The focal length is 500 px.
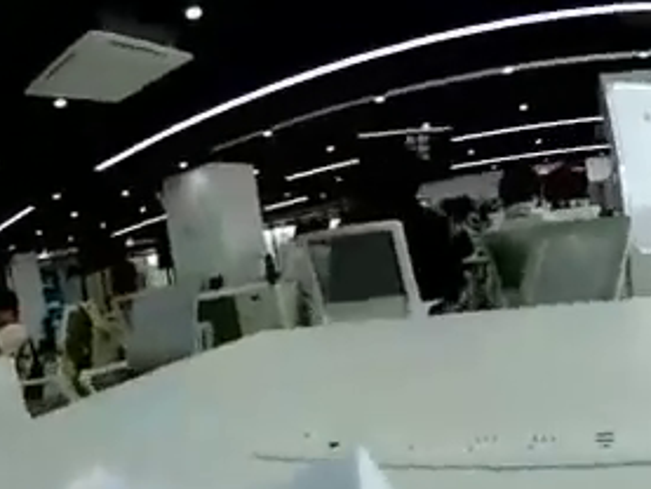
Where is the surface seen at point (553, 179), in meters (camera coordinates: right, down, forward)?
(2.452, -0.786, 4.986)

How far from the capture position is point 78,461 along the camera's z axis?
40.3cm

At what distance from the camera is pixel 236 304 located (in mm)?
3632

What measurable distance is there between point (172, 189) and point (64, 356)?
3783mm

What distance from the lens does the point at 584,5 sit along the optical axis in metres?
3.345

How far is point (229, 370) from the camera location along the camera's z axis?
73.8 centimetres

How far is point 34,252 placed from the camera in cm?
528.8

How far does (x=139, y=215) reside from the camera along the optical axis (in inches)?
213.18

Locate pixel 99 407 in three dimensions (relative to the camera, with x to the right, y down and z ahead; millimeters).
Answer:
(-325, 216, 622)

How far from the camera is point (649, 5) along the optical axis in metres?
3.082

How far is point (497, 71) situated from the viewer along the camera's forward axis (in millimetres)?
4921

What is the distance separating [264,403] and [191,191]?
547.9cm

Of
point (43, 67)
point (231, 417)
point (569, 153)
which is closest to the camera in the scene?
point (231, 417)

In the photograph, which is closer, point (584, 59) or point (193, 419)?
point (193, 419)

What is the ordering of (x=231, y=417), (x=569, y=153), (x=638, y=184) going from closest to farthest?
(x=231, y=417) < (x=638, y=184) < (x=569, y=153)

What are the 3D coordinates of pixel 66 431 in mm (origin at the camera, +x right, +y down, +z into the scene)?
(-326, 214, 520)

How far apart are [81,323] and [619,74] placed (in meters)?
5.701

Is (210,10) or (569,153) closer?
(210,10)

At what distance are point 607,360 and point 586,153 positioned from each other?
5717 mm

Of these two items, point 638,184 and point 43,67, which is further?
point 43,67

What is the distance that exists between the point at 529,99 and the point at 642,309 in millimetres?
5532

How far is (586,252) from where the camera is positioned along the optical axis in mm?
958

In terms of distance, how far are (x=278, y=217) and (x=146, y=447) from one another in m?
5.548
